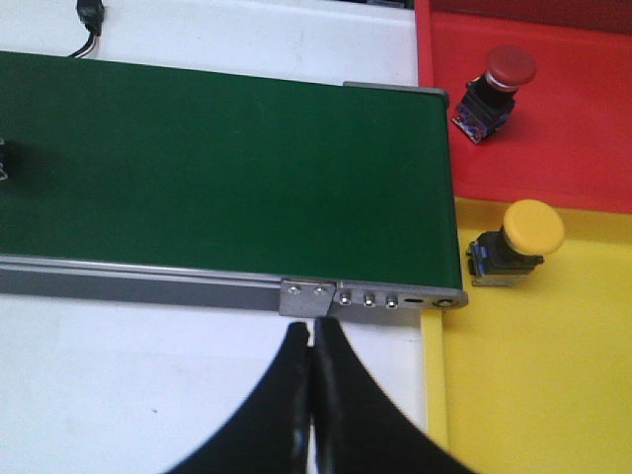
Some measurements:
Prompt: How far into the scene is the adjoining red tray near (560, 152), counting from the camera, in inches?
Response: 17.0 in.

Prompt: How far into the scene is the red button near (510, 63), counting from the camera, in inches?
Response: 14.4 in.

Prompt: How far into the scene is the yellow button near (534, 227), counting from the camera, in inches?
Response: 12.0 in.

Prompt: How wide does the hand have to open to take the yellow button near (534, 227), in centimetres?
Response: Somewhere near 3.6 cm.

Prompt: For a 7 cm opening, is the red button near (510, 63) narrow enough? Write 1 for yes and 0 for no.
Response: 1

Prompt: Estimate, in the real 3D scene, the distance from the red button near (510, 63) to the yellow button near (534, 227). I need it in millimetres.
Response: ~137 mm

